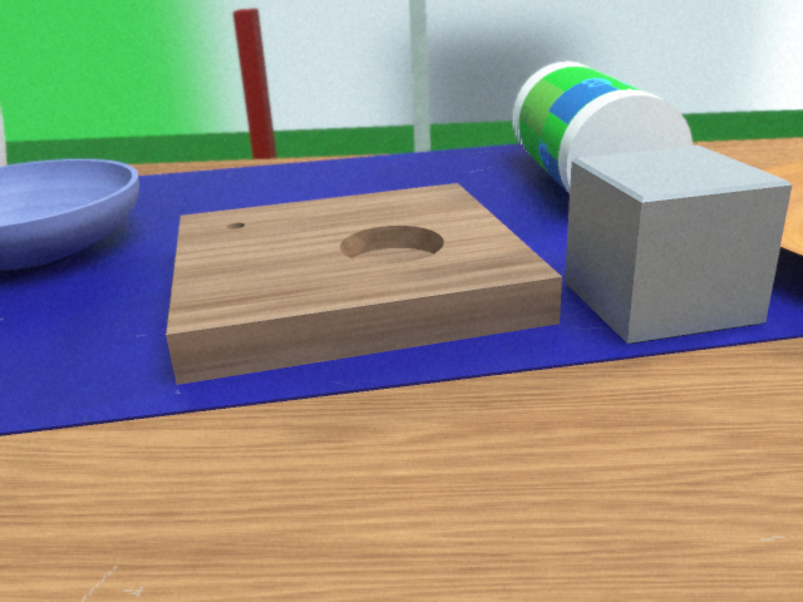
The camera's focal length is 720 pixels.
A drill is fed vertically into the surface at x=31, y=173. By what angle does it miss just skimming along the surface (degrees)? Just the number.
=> 11
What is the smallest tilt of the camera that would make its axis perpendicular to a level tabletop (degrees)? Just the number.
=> 64
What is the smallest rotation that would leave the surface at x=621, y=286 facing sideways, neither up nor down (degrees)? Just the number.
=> 0
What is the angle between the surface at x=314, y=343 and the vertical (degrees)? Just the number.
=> 0
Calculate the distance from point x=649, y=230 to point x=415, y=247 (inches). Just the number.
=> 4.7
